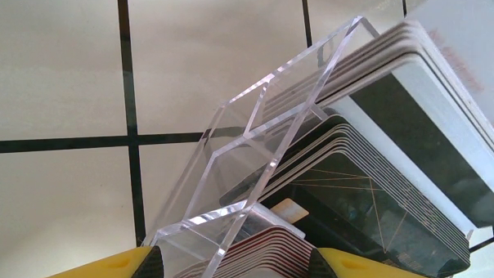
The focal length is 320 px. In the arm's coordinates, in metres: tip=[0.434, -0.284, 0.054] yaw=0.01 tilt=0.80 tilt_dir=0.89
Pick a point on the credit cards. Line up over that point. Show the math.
Credit cards: at (396, 135)
Going straight down, the gripper lands at: (235, 262)
Error right in the image ≈ 0.045 m
Error up in the image ≈ 0.038 m
Image right, in the arm's axes = (cos(yaw), sin(yaw)) = (cos(0.01), sin(0.01)) = (1.000, 0.010)
Image up, in the arm's axes = (-sin(yaw), cos(yaw)) = (-0.010, 1.000)
Move = error right × image right + error up × image up = 0.045 × (1.000, 0.010) + 0.038 × (-0.010, 1.000) = (0.045, 0.038) m
Goal = tip + move = (0.434, -0.284) + (0.045, 0.038) = (0.479, -0.246) m
Distance to move = √(0.045² + 0.038²) = 0.059 m
Already lined up (within 0.02 m)? 0.059 ≥ 0.02, so no
